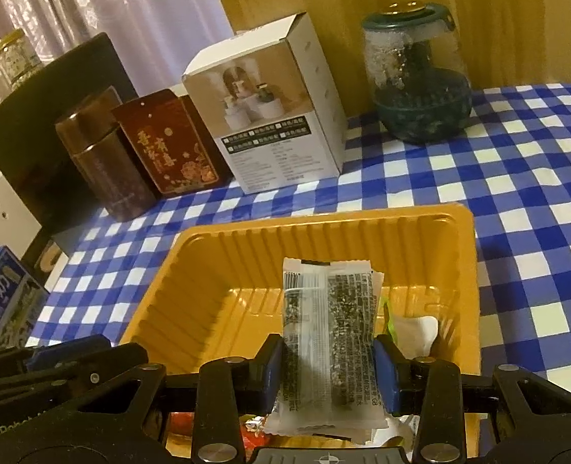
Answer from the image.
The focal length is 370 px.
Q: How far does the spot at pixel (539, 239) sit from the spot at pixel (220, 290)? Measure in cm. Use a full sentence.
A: The Euclidean distance from the spot at pixel (220, 290) to the spot at pixel (539, 239) measures 31.1 cm.
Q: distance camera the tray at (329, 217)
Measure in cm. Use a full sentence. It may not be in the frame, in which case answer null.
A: The estimated depth of the tray at (329, 217) from the camera is 30.7 cm.
